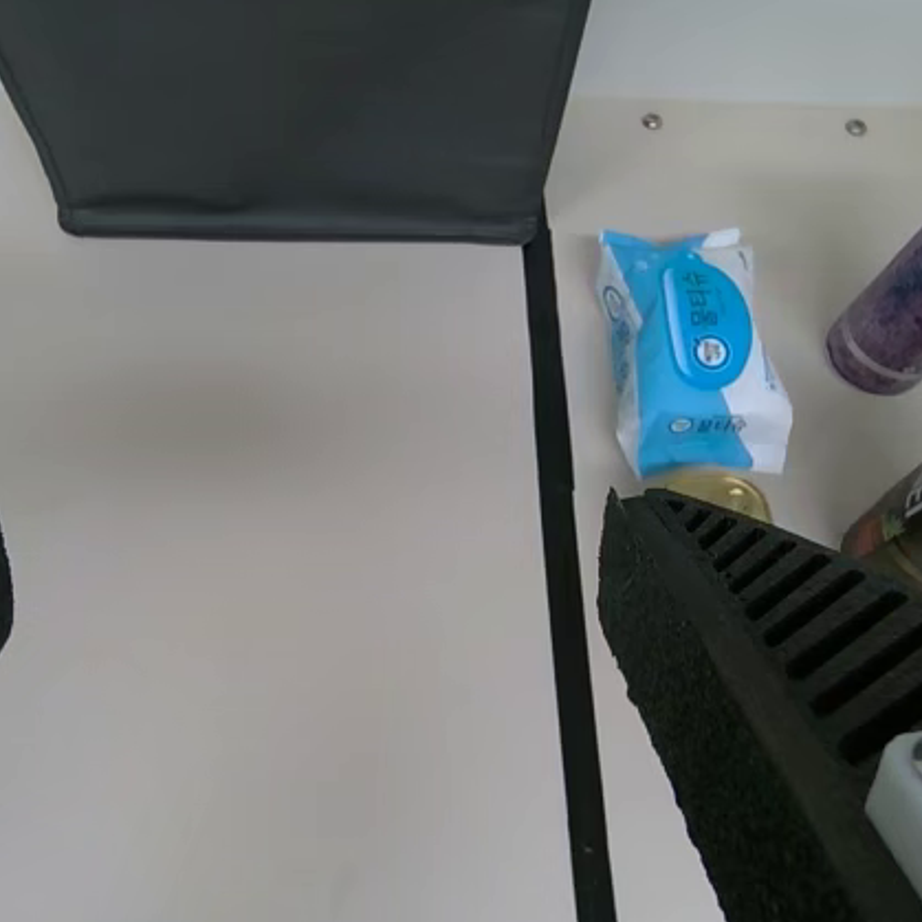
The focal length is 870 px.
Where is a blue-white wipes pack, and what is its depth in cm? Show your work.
Position in the image: (705, 401)
Edges: (614, 363), (760, 342)
Size in pixels = √((760 − 614)² + (363 − 342)²) = 148 px
Physical size ≈ 7.5 cm
Distance = focal length × physical size / size in pixels = 870 × 7.5 / 148 = 44.1 cm
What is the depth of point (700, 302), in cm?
45.6
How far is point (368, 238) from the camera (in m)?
0.539
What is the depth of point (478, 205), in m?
0.525
